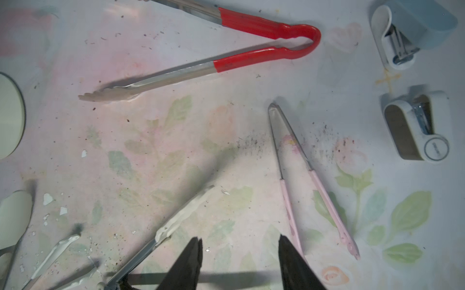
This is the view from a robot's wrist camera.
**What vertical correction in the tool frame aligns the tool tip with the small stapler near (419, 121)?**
Up: 3.9 cm.

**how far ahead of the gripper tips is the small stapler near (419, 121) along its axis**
10.0 cm.

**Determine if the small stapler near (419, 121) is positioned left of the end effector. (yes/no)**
No.

